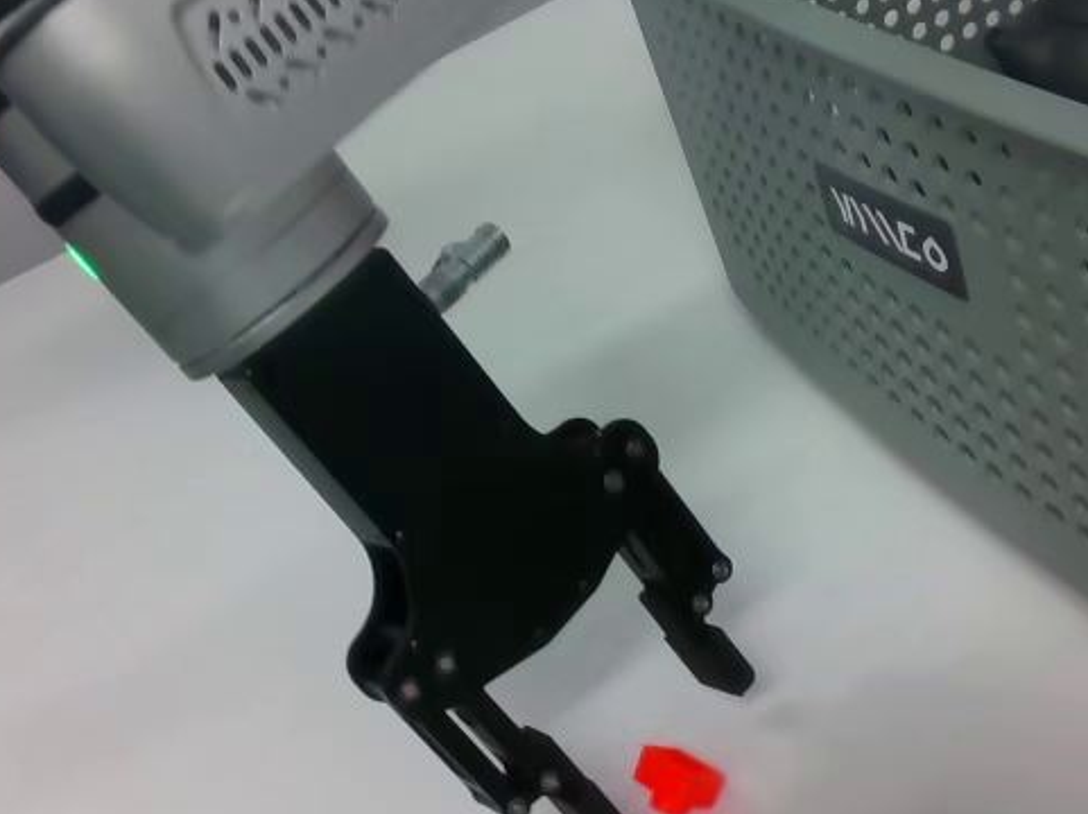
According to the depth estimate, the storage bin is 28.9 cm from the camera.
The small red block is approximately 2.2 cm in width.
